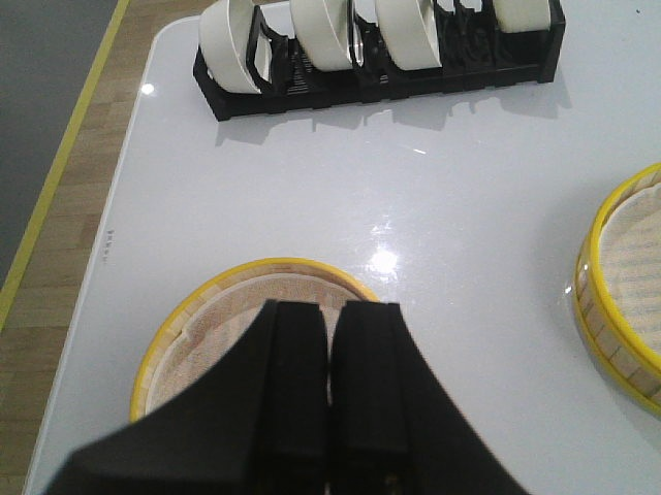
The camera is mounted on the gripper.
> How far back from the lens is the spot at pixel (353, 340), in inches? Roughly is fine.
It's roughly 4 in from the lens.
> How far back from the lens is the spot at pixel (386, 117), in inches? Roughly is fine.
It's roughly 23 in from the lens.
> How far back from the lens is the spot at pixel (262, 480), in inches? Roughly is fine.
It's roughly 3 in from the lens.
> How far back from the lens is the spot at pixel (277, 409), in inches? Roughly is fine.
It's roughly 3 in from the lens.
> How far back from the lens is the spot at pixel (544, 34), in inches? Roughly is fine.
It's roughly 21 in from the lens.
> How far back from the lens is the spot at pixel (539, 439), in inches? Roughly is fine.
It's roughly 15 in from the lens.
